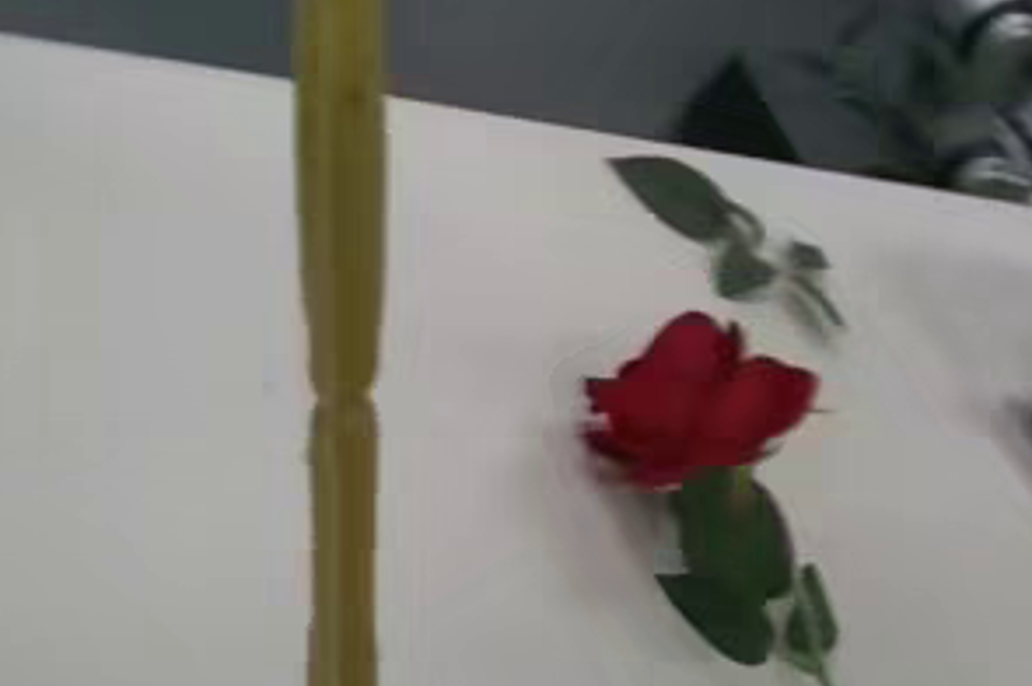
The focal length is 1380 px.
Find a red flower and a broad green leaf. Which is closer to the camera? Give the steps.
Red flower: pixel (697, 393), depth ≈ 53.6 cm
Broad green leaf: pixel (687, 201), depth ≈ 76.5 cm
Depths: 53.6 < 76.5
Answer: red flower
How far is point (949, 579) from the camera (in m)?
0.68
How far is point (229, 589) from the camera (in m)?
0.44
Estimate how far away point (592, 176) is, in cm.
73.6
